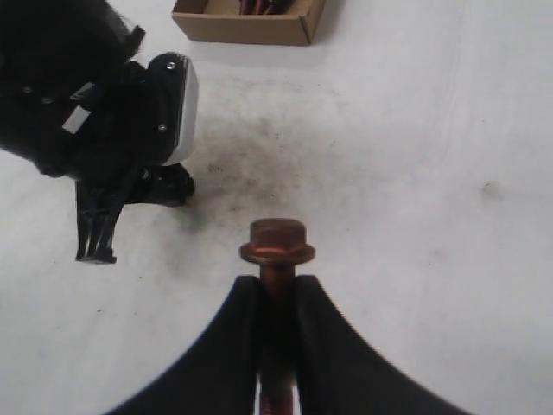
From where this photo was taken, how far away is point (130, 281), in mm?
391 millimetres.
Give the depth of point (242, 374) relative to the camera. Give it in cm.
7.2 centimetres.
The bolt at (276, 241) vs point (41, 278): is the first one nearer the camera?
Yes.
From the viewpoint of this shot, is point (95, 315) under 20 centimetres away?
No.
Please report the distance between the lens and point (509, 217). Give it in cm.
31.6 centimetres.
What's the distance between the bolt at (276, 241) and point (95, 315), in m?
0.343 metres.
